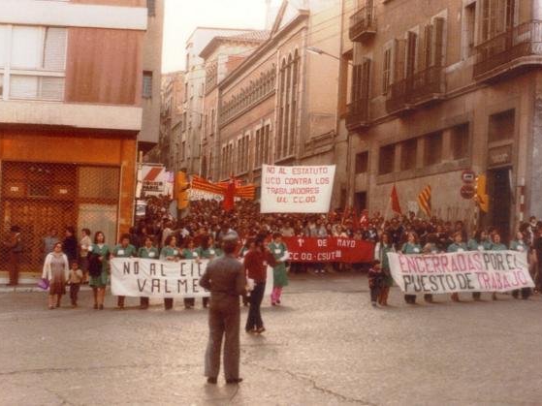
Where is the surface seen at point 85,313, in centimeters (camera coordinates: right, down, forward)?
(-350, 209, 2040)

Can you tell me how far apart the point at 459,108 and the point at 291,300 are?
1568 cm

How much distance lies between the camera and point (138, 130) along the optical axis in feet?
93.2

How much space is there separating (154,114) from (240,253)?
11.4m

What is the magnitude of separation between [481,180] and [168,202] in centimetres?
2804

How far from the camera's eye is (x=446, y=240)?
28.4m

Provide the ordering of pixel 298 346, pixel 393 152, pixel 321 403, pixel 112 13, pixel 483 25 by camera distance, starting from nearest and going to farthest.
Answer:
pixel 321 403 → pixel 298 346 → pixel 112 13 → pixel 483 25 → pixel 393 152

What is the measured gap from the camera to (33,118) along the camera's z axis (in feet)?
92.4

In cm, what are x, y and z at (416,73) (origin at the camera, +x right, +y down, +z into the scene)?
(535, -478, 3967)

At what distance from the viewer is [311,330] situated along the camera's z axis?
16.8m

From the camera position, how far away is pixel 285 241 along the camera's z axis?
31.7 m

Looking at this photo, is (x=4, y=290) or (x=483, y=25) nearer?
(x=4, y=290)

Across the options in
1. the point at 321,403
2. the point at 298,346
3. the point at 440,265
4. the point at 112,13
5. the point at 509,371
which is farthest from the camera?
the point at 112,13

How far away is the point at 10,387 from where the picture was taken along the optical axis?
36.7 feet

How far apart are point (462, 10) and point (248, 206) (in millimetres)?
18648

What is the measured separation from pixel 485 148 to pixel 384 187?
1049 centimetres

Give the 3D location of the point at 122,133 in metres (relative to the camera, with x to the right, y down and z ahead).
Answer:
(-3.99, -1.88, 28.97)

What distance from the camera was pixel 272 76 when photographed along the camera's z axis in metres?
71.6

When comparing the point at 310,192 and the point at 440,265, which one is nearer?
the point at 440,265

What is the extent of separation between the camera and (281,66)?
6850 cm

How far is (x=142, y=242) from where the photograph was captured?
2751cm

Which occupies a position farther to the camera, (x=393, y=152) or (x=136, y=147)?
(x=393, y=152)

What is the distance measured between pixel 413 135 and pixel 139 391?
3112cm
